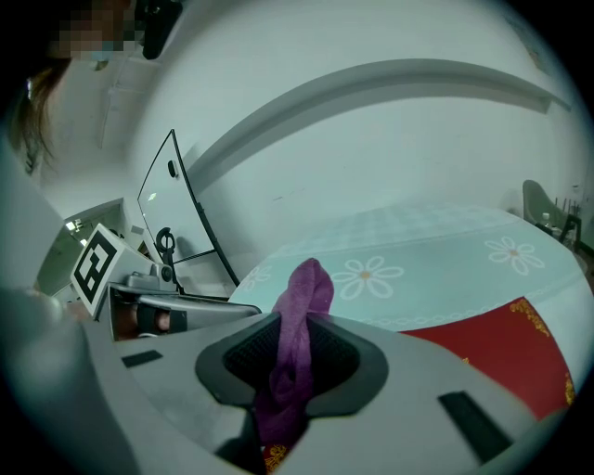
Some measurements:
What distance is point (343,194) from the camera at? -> Approximately 740 millimeters
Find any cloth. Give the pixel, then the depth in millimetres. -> (305,288), 89 millimeters
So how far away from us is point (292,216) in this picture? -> Approximately 889 millimeters
